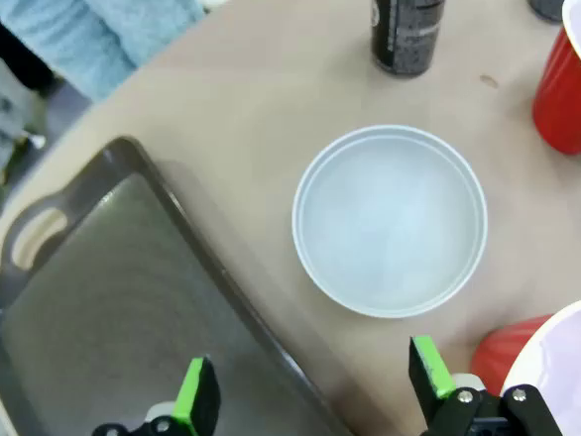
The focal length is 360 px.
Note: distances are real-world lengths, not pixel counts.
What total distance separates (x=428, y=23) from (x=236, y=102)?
0.152 m

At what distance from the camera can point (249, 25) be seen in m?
0.277

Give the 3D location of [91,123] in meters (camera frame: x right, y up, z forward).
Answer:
(-0.168, 0.080, 0.265)

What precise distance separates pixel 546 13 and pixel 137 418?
0.517m

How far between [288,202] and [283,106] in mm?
74

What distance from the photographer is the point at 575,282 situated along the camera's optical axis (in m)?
0.224

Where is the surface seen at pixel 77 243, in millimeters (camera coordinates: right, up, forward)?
(-162, -19, 241)

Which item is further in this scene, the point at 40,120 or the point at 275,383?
the point at 40,120

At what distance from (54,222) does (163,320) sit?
0.128 m

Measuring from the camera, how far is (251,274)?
23.5 cm

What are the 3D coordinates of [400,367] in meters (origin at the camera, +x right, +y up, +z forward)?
(0.074, -0.100, 0.220)

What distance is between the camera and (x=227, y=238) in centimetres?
24.1

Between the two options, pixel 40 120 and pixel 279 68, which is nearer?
pixel 279 68

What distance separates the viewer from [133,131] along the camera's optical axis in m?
0.260

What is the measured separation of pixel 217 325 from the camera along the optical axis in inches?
8.91

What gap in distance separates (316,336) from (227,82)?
7.80 inches

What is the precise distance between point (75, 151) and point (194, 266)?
5.89 inches

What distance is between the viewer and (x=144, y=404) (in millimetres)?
221

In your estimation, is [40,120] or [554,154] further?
[40,120]

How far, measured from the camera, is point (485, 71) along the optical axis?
261 millimetres

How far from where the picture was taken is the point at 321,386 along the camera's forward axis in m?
0.220
